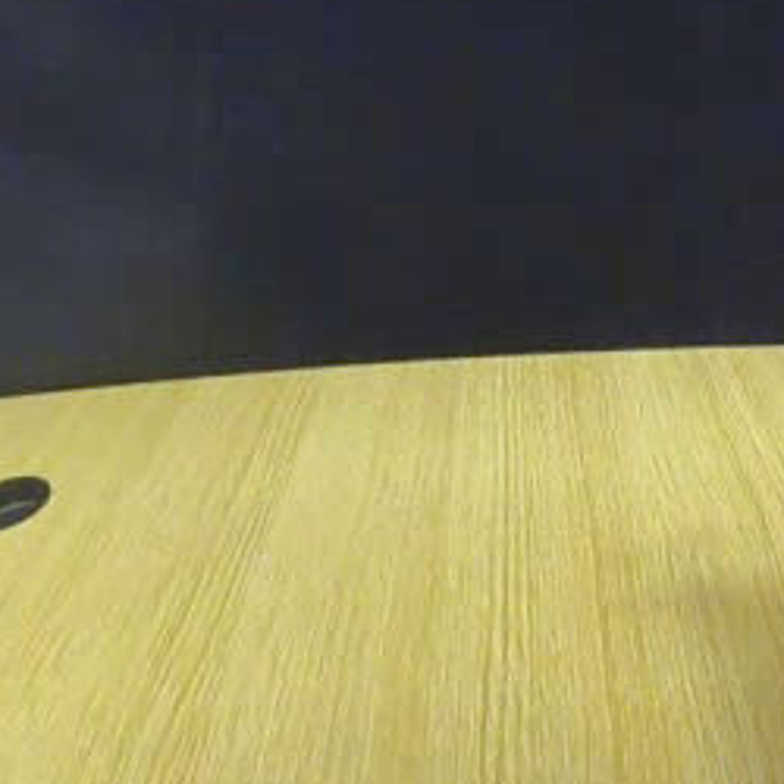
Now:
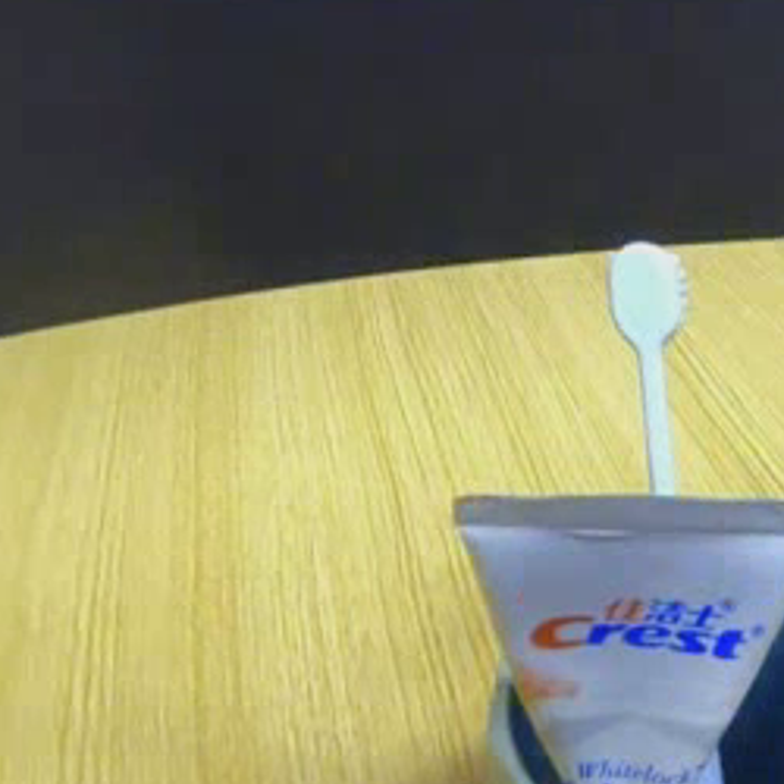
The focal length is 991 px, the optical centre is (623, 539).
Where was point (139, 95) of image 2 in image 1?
[546, 166]
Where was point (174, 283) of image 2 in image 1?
[552, 334]
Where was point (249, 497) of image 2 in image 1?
[641, 510]
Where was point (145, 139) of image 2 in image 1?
[547, 205]
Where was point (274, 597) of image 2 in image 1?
[673, 587]
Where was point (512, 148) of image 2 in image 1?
out of view
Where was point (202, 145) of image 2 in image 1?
[596, 216]
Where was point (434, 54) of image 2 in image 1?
out of view
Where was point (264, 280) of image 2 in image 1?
[633, 340]
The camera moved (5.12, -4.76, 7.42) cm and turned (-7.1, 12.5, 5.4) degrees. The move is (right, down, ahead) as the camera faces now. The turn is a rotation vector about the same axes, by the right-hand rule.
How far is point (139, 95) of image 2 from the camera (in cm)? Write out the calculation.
Match in image 1: (546, 166)
Lens distortion: too large to triangulate
Depth by eye ≈ 37.3 cm
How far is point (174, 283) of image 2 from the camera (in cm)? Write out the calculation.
Match in image 1: (552, 334)
Lens distortion: too large to triangulate
Depth by eye ≈ 46.1 cm
